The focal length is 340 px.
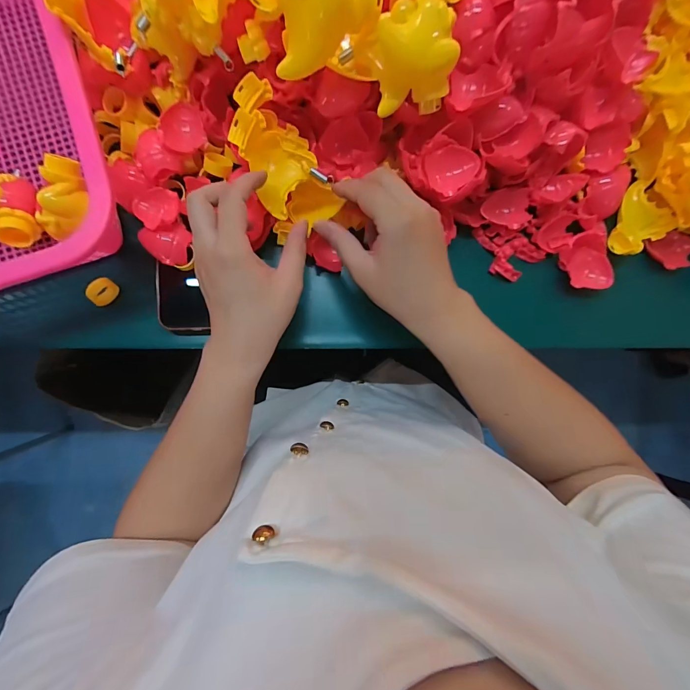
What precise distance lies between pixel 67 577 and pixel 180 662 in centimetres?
12.4

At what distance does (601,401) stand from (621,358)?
0.180 meters

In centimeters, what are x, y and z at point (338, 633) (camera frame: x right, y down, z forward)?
(-0.3, 12.1, 14.1)

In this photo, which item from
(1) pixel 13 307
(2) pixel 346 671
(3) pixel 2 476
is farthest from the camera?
(3) pixel 2 476

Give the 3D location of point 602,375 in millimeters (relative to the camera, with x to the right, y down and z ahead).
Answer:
(917, 109, 1245)

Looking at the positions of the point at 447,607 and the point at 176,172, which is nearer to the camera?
the point at 447,607

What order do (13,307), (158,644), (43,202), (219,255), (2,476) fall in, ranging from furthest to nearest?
(2,476)
(13,307)
(43,202)
(219,255)
(158,644)

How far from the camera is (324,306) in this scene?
16.06 inches

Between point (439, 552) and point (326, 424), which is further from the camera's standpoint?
point (326, 424)

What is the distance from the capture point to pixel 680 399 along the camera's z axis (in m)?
1.040

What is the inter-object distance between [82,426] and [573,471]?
1.230 m

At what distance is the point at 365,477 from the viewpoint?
0.225 metres

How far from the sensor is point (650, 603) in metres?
0.167

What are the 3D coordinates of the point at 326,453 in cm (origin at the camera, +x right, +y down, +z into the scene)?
(-1.5, 8.3, 26.0)

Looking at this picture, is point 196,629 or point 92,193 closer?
point 196,629

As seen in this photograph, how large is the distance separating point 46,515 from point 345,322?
118.2 cm

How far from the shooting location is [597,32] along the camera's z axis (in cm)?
26.1

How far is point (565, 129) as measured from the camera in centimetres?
30.5

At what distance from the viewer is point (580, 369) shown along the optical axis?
1.314m

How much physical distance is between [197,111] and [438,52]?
8.12 inches

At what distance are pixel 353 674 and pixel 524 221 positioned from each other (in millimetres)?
372

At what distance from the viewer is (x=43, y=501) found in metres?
0.979

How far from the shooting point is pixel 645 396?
3.709ft
